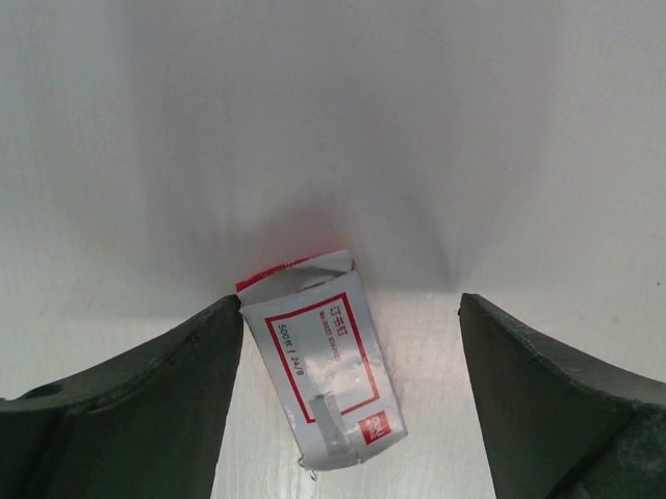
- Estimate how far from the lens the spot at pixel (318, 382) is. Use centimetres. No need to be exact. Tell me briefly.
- The spot at pixel (318, 382) sits about 15 centimeters away.
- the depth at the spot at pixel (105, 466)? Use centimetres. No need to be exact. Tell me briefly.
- Roughly 7 centimeters from the viewpoint.
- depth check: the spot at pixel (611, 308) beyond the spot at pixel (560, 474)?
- Yes.
